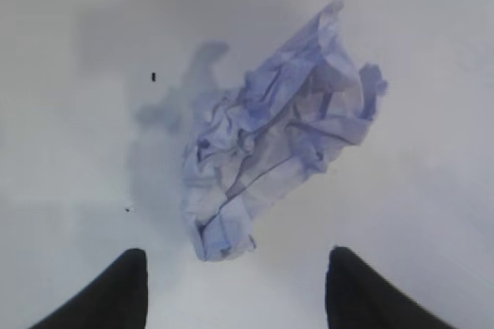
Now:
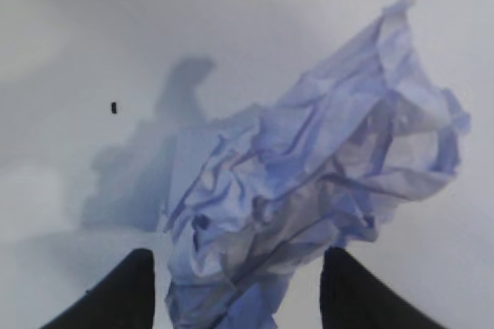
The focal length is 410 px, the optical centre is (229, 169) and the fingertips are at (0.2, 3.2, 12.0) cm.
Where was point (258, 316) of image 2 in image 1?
[240, 218]
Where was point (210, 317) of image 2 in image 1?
[208, 215]
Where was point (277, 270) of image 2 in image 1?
[259, 195]
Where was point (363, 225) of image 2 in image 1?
[316, 158]
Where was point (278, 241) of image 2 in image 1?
[259, 171]
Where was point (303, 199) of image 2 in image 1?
[274, 138]
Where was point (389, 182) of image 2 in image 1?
[330, 125]
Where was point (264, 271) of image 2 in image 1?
[247, 191]
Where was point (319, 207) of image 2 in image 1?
[289, 148]
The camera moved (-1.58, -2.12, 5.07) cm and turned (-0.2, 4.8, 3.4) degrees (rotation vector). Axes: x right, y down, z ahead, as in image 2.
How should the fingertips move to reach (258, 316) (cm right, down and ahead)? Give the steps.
In image 1: (240, 218)
Lens distortion: small
With the camera's turn undone = (240, 218) rotated by (0.2, -4.8, -3.4) degrees = (208, 217)
Disparity in y = 217 - 316 = -99 px
Pixels from centre = 217 - 169 = 48 px
Depth = (focal length × move down - pixels from centre × move ahead) / disparity = (410 × (-2.12) - 48 × 5.07) / (-99) = (-869.2 - 243.36) / (-99) = -1112.56 / (-99) = 11.2 cm
Right of the camera = (x - centre x) × depth / focal length = (258 - 229) × 11.2 / 410 = 0.8 cm
Down from the camera = (y - centre y) × depth / focal length = (316 - 169) × 11.2 / 410 = 4.0 cm
From the fingertips = (right, down, depth) - fingertips = (0.8, 4.0, 11.2) - (0.2, 3.2, 12.0) = (0.6, 0.8, -0.8) cm
If I closed now, would that point be between the fingertips? yes
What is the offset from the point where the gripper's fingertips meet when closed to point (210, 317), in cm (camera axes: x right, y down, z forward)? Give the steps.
In image 1: (208, 215)
Lens distortion: small
With the camera's turn undone = (208, 215) rotated by (0.2, -4.8, -3.4) degrees = (176, 216)
Disparity in y = 216 - 317 = -101 px
Pixels from centre = 216 - 169 = 47 px
Depth = (focal length × move down - pixels from centre × move ahead) / disparity = (410 × (-2.12) - 47 × 5.07) / (-101) = (-869.2 - 238.29) / (-101) = -1107.49 / (-101) = 11.0 cm
Right of the camera = (x - centre x) × depth / focal length = (210 - 229) × 11.0 / 410 = -0.5 cm
Down from the camera = (y - centre y) × depth / focal length = (317 - 169) × 11.0 / 410 = 4.0 cm
From the fingertips = (right, down, depth) - fingertips = (-0.5, 4.0, 11.0) - (0.2, 3.2, 12.0) = (-0.7, 0.8, -1.0) cm
If I closed now, would that point be between the fingertips? yes
